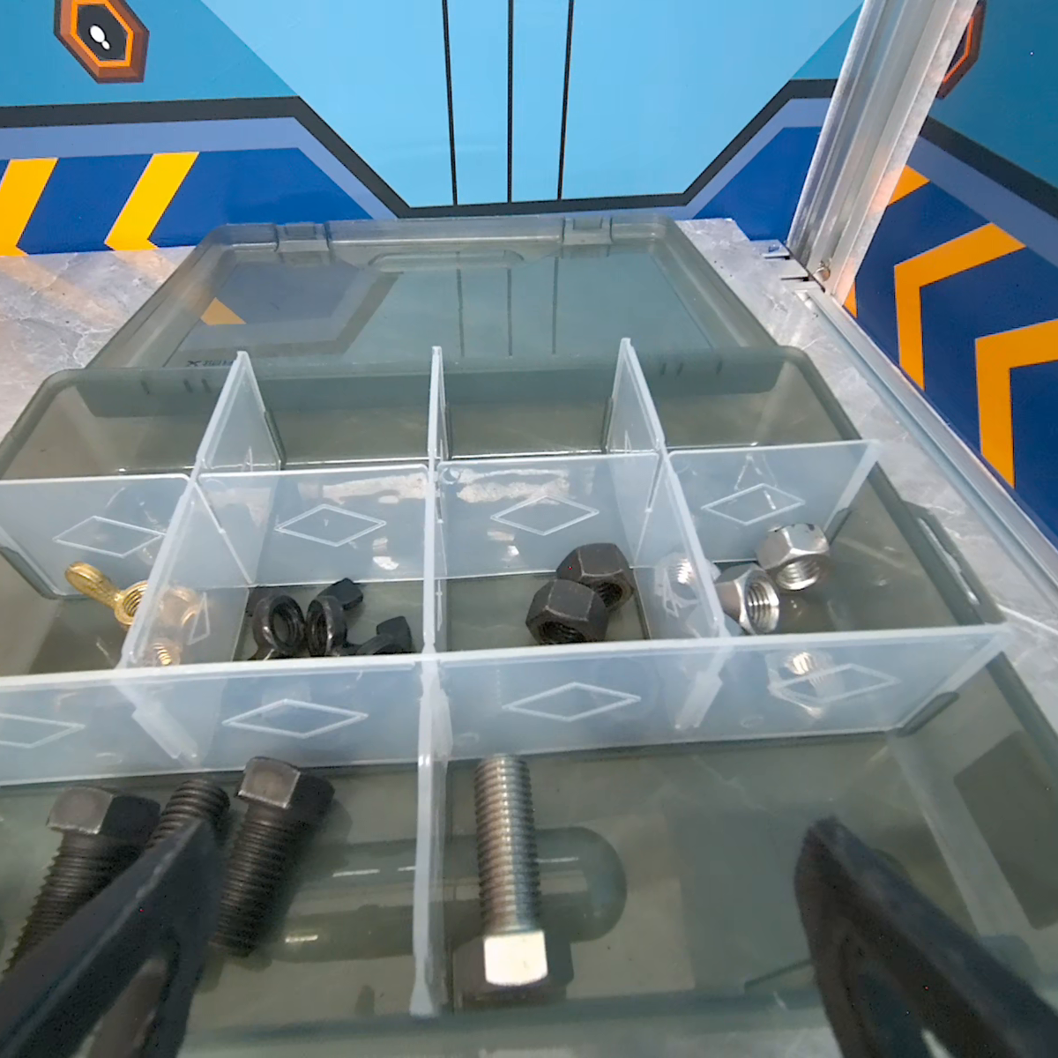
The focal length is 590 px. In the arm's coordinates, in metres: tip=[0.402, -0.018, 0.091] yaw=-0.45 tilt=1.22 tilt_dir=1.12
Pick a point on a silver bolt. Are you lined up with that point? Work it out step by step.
Silver bolt: pixel (505, 863)
Spot straight below the gripper: (511, 933)
Offset right in the picture: about -0.002 m
Offset up in the picture: about 0.016 m
Picture right, in the arm's axes = (cos(yaw), sin(yaw)) = (cos(-0.45), sin(-0.45)) = (0.900, -0.435)
Picture up, in the arm's axes = (-sin(yaw), cos(yaw)) = (0.435, 0.900)
Move = offset right * picture right + offset up * picture up = -0.002 * (0.900, -0.435) + 0.016 * (0.435, 0.900) = (0.005, 0.015) m
Target = tip + move = (0.402, -0.018) + (0.005, 0.015) = (0.407, -0.003) m
Distance to move = sqrt(0.005^2 + 0.015^2) = 0.016 m
Lined up (within 0.02 m)? 0.016 < 0.02, so yes
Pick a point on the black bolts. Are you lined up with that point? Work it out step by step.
Black bolts: pixel (267, 853)
Spot straight below the gripper: (511, 933)
Offset right in the picture: about -0.063 m
Offset up in the picture: about 0.017 m
Picture right, in the arm's axes = (cos(yaw), sin(yaw)) = (cos(-0.45), sin(-0.45)) = (0.900, -0.435)
Picture up, in the arm's axes = (-sin(yaw), cos(yaw)) = (0.435, 0.900)
Move = offset right * picture right + offset up * picture up = -0.063 * (0.900, -0.435) + 0.017 * (0.435, 0.900) = (-0.049, 0.043) m
Target = tip + move = (0.402, -0.018) + (-0.049, 0.043) = (0.353, 0.025) m
Distance to move = sqrt((-0.049)^2 + 0.043^2) = 0.065 m
Lined up (within 0.02 m)? 0.065 >= 0.02, so no
